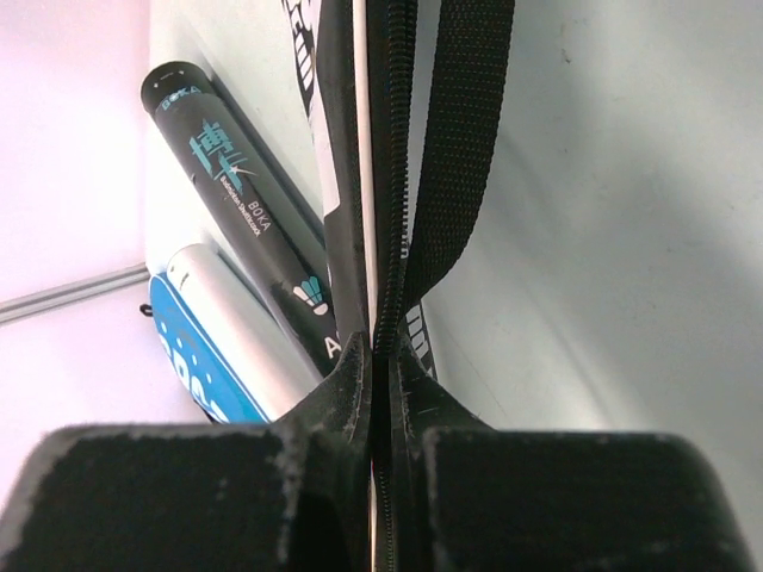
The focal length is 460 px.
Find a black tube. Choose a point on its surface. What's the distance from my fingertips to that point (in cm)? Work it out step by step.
Where the fingertips would meet: at (376, 335), depth ≈ 14.9 cm
Black tube: at (277, 247), depth ≈ 36.3 cm
Forward = object depth - fingertip depth = 36.3 - 14.9 = 21.4 cm
Right of the fingertips ≈ -7.9 cm
Down from the fingertips ≈ -4.5 cm
Distance = √(forward² + right² + down²) = √(21.4² + (-7.9)² + (-4.5)²) = 23.3 cm
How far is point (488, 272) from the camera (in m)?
0.27
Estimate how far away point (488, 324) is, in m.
0.28
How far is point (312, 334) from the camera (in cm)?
33.9
